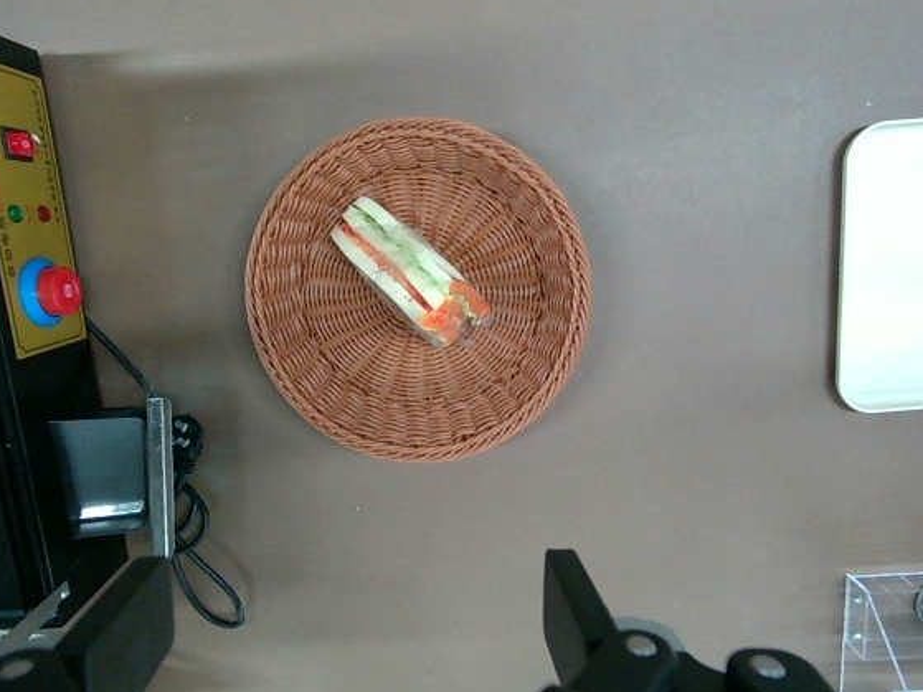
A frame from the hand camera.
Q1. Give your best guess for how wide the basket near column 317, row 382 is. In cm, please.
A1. 29.3 cm

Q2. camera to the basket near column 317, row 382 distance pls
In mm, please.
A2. 584 mm

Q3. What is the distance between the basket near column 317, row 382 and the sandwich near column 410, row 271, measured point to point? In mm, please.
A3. 164 mm

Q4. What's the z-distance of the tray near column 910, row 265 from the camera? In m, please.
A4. 0.582 m

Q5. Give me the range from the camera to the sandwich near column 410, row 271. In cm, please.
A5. 48.1 cm

